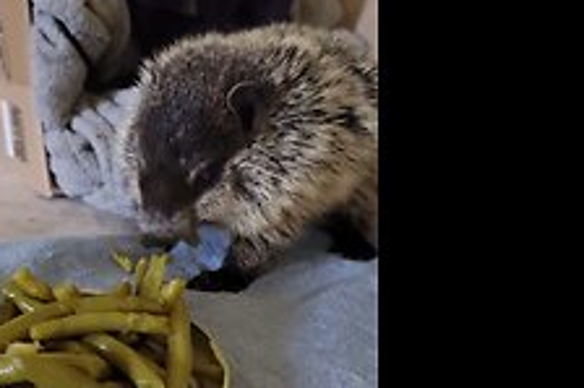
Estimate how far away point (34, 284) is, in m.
0.36
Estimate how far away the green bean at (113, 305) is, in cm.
34.1
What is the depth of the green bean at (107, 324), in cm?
32.8
